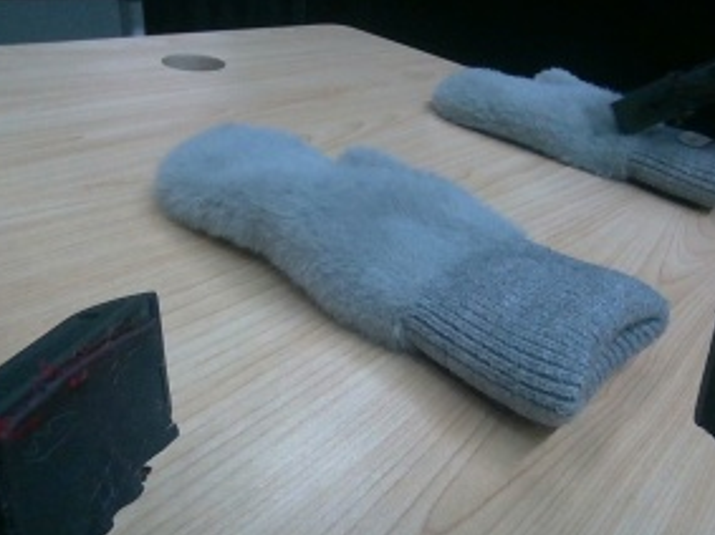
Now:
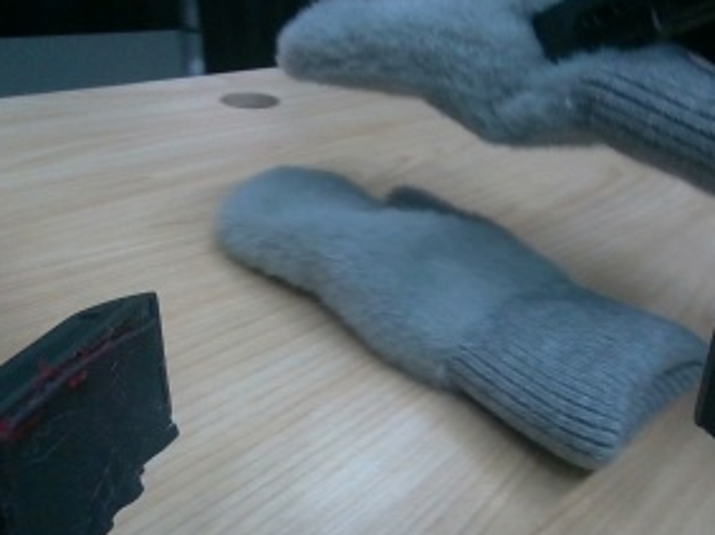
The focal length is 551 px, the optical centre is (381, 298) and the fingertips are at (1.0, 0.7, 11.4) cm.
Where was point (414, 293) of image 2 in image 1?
[368, 250]
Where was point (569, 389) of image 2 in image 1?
[531, 344]
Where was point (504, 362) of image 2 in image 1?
[463, 318]
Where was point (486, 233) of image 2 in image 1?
[442, 192]
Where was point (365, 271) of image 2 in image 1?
[316, 228]
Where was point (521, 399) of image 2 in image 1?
[482, 356]
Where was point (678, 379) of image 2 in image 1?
[637, 335]
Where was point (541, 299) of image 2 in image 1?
[500, 255]
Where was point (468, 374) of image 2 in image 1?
[426, 332]
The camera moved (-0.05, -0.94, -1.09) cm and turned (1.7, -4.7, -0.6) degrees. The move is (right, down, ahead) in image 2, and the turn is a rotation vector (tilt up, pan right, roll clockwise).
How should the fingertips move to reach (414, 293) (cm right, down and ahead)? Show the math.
Same point in image 1: (368, 250)
Lens distortion: small
With the camera's turn undone = (368, 250) rotated by (-1.7, 4.7, 0.6) degrees = (414, 266)
Parallax in y = 266 - 293 = -27 px
Pixels from centre = 266 - 298 = -32 px
Depth = (focal length * move down - pixels from centre * move ahead) / parallax = (551 * (-0.94) - (-32) * (-1.09)) / (-27) = (-517.94 - 34.88) / (-27) = -552.82 / (-27) = 20.5 cm
Right of the camera = (x - centre x) * depth / focal length = (414 - 381) * 20.5 / 551 = 1.2 cm
Down from the camera = (y - centre y) * depth / focal length = (293 - 298) * 20.5 / 551 = -0.2 cm
Offset = (right, down, depth) - fingertips = (1.2, -0.2, 20.5) - (1.0, 0.7, 11.4) = (0.2, -0.9, 9.1) cm
Would closing now pinch that exact spot? no
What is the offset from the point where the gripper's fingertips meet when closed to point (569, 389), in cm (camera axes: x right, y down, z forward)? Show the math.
Same point in image 1: (531, 344)
Lens distortion: small
With the camera's turn undone = (531, 344) rotated by (-1.7, 4.7, 0.6) degrees = (581, 364)
Parallax in y = 364 - 389 = -25 px
Pixels from centre = 364 - 298 = 66 px
Depth = (focal length * move down - pixels from centre * move ahead) / parallax = (551 * (-0.94) - 66 * (-1.09)) / (-25) = (-517.94 - (-71.94)) / (-25) = -446 / (-25) = 17.8 cm
Right of the camera = (x - centre x) * depth / focal length = (569 - 381) * 17.8 / 551 = 6.1 cm
Down from the camera = (y - centre y) * depth / focal length = (389 - 298) * 17.8 / 551 = 2.9 cm
Offset = (right, down, depth) - fingertips = (6.1, 2.9, 17.8) - (1.0, 0.7, 11.4) = (5.1, 2.2, 6.4) cm
Would closing now pinch that exact spot? no
